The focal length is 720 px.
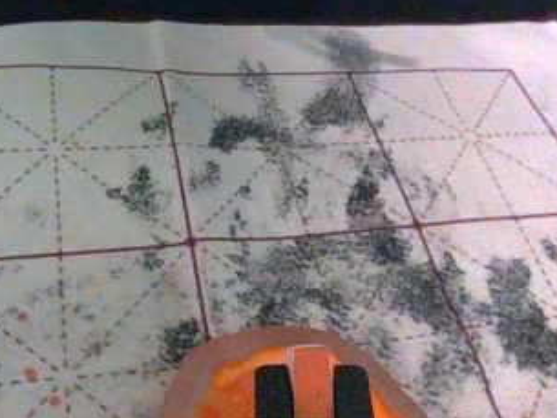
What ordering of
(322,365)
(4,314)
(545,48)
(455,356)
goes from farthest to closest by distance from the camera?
(545,48) > (455,356) > (4,314) > (322,365)

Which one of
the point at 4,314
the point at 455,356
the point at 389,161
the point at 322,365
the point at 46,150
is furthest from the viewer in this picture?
the point at 389,161

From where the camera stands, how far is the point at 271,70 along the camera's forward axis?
1.168 feet

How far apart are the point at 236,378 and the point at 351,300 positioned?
64 millimetres

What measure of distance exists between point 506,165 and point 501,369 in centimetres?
11.2

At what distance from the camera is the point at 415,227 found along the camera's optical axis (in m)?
0.31

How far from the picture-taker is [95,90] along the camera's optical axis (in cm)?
32.1

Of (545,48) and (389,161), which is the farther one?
(545,48)

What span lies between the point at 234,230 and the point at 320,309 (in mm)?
46

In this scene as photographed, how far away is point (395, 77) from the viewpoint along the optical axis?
14.60 inches

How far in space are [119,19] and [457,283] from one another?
207mm

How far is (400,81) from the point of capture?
37.0 cm

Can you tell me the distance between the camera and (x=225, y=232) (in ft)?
0.94

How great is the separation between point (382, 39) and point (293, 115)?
0.09 metres

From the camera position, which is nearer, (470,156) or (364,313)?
(364,313)

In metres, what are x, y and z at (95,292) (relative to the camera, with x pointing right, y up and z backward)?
(-0.066, -0.030, -0.261)

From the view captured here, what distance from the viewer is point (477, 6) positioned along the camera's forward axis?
42.8cm

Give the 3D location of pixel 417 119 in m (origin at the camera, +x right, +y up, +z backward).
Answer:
(0.069, 0.044, -0.353)

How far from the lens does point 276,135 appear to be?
0.33 meters

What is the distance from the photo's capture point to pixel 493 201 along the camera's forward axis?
327mm

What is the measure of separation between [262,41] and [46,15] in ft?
0.35

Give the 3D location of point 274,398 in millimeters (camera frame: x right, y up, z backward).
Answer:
(-1, -39, -149)

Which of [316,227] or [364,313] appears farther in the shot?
[316,227]
